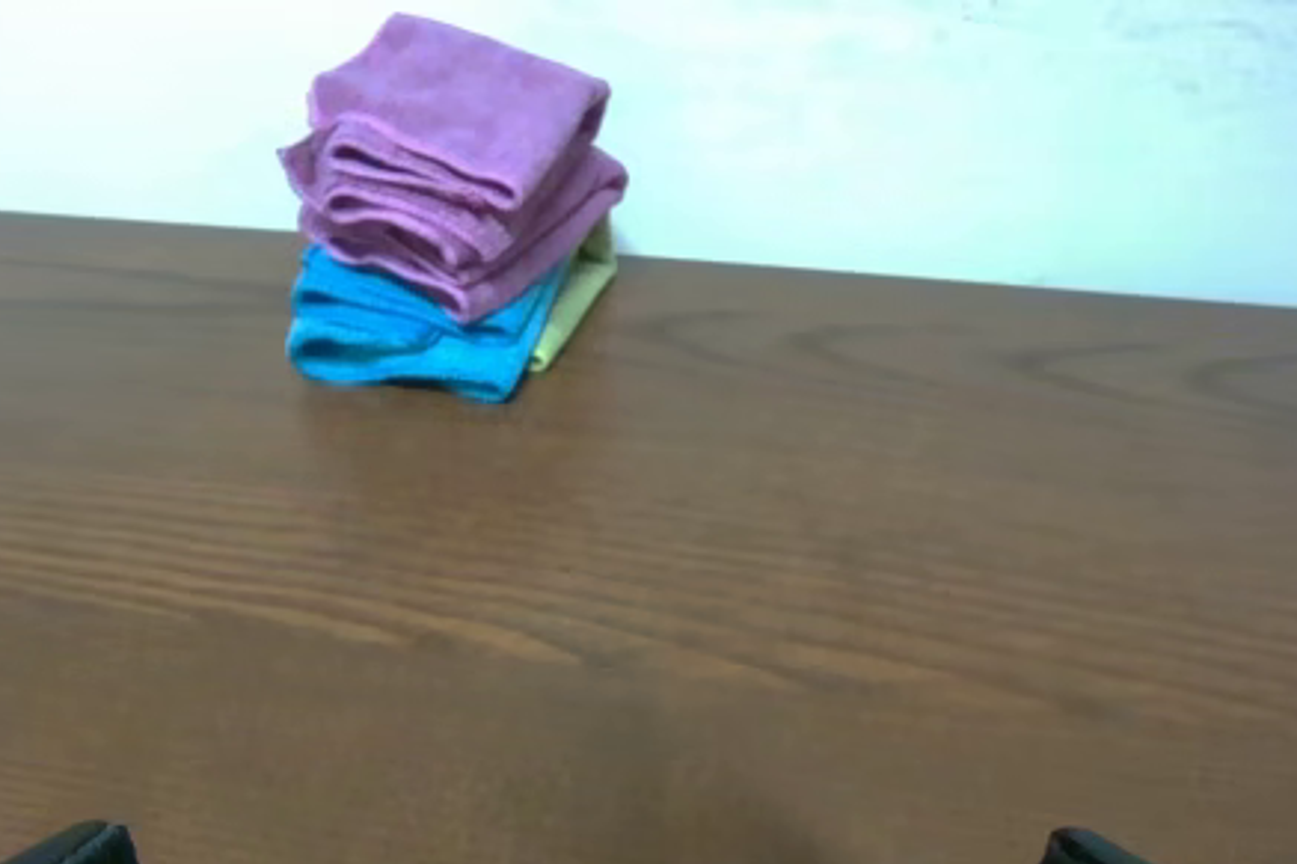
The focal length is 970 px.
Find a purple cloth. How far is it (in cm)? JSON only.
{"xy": [455, 179], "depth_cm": 40.4}
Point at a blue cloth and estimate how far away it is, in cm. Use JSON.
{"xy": [375, 336], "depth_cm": 45.2}
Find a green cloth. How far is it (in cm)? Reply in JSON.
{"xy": [553, 339], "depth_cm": 49.3}
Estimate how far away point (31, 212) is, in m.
0.641
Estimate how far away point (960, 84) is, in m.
0.549
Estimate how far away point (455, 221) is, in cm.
41.0
